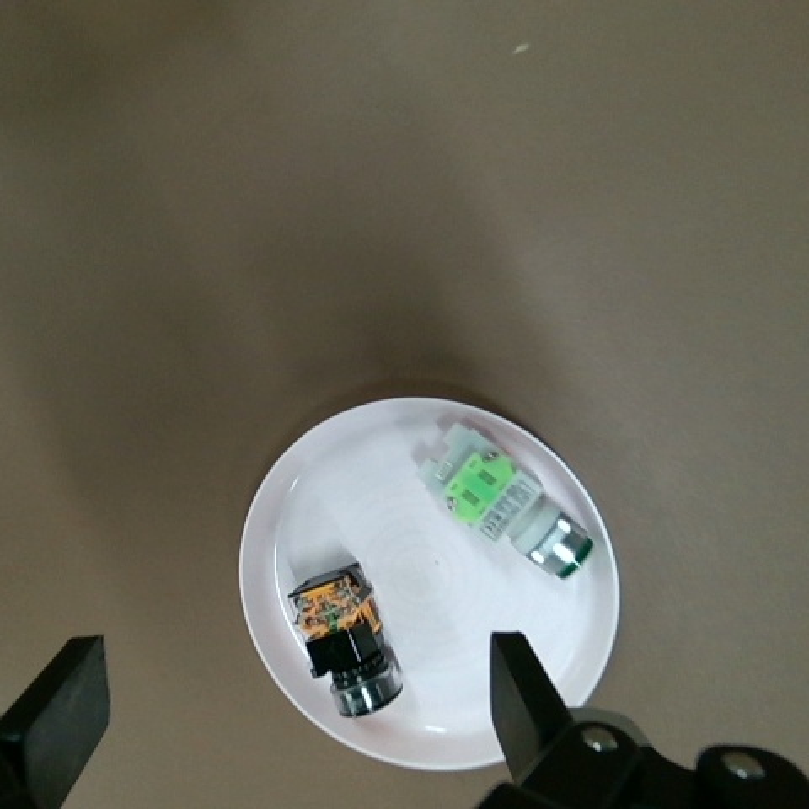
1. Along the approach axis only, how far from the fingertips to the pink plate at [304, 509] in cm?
Roughly 17.1 cm.
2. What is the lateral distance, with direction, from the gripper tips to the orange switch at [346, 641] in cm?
Right: 1.5 cm.
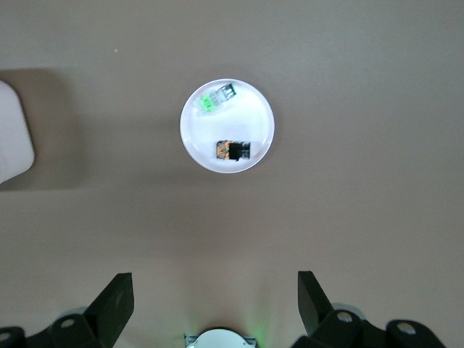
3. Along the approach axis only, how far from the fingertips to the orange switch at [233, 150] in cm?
Roughly 39.4 cm.
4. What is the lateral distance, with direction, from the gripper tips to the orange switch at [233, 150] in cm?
Right: 1.5 cm.
